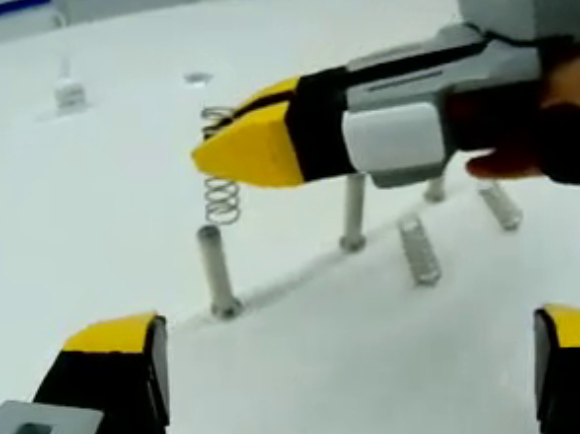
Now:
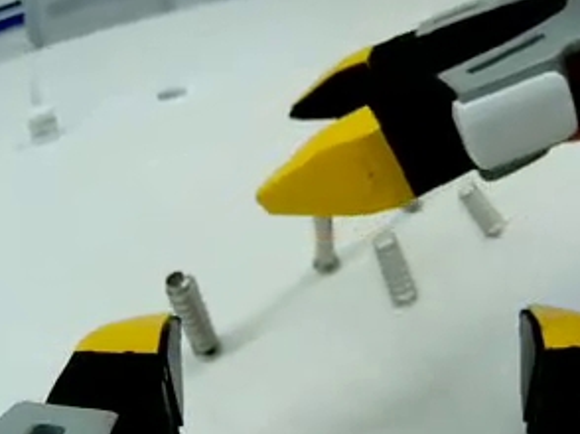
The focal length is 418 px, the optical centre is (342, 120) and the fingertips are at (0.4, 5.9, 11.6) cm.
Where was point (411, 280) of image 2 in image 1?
[434, 262]
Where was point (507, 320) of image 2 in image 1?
[522, 310]
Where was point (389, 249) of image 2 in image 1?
[414, 232]
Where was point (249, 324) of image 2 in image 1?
[270, 290]
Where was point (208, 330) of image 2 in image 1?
[227, 291]
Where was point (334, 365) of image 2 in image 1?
[356, 336]
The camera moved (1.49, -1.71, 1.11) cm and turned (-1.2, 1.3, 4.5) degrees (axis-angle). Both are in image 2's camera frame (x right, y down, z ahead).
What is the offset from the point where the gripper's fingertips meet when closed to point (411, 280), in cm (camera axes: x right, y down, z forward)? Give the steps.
Match in image 1: (434, 262)
Lens distortion: small
Corrected for the turn = (434, 262) rotated by (1.2, -1.3, -4.5) degrees = (434, 244)
Shift in y = 244 − 280 = -36 px
Pixels from centre = 244 − 120 = 124 px
Depth = (focal length × move down − pixels from centre × move ahead) / shift = (418 × (-1.71) − 124 × 1.11) / (-36) = (-714.78 − 137.64) / (-36) = -852.42 / (-36) = 23.7 cm
Right of the camera ≈ 4.2 cm
Down from the camera ≈ 9.6 cm
Offset = (right, down, depth) − fingertips = (4.2, 9.6, 23.7) − (0.4, 5.9, 11.6) = (3.8, 3.7, 12.1) cm
Between the fingers? no
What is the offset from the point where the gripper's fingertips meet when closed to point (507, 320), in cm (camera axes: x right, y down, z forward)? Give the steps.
Match in image 1: (522, 310)
Lens distortion: too large to triangulate
Depth ≈ 20.4 cm
Right of the camera ≈ 9.4 cm
Down from the camera ≈ 11.3 cm
Offset = (right, down, depth) − fingertips = (9.4, 11.3, 20.4) − (0.4, 5.9, 11.6) = (9.0, 5.4, 8.8) cm
Between the fingers? no
